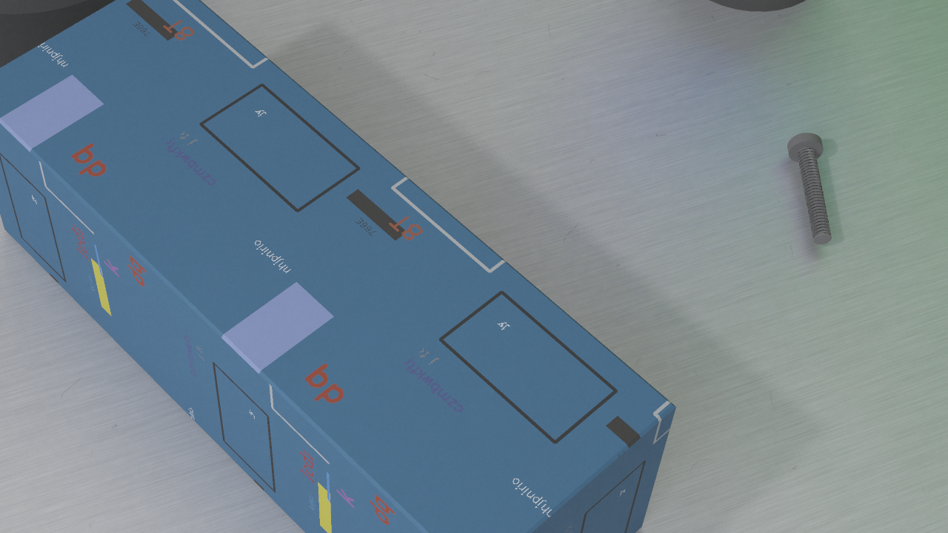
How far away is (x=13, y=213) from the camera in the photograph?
0.514 metres

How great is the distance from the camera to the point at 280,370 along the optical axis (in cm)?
42.9

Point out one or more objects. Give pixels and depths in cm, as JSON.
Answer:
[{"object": "bolt", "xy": [806, 159], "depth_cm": 55.7}]

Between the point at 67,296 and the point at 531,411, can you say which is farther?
the point at 67,296

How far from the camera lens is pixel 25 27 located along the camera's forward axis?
55.0cm

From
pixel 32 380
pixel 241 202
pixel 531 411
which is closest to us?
pixel 531 411

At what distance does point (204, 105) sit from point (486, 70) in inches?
5.25

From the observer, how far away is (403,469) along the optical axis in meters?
0.414

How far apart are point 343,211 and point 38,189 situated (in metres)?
0.090

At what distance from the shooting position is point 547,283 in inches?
20.93

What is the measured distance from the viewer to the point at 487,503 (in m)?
0.410

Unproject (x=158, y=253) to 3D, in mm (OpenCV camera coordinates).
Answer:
(-83, -3, 448)

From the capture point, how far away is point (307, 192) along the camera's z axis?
46.3 centimetres

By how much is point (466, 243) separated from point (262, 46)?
0.533ft

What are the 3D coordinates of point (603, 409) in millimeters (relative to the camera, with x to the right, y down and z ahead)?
(33, 36, 427)

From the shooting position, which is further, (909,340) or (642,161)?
(642,161)

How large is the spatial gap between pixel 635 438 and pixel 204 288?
0.118m

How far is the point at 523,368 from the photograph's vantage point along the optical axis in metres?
0.433
